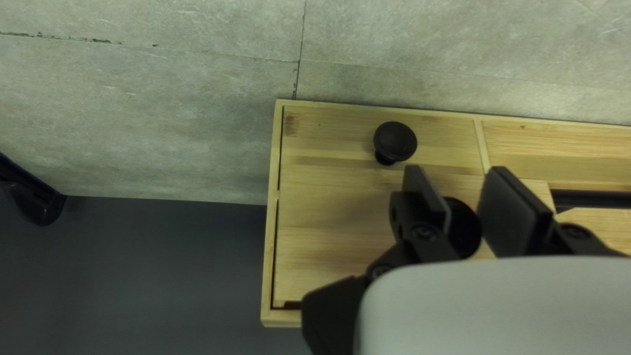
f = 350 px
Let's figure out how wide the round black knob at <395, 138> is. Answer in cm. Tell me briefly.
roughly 2.7 cm

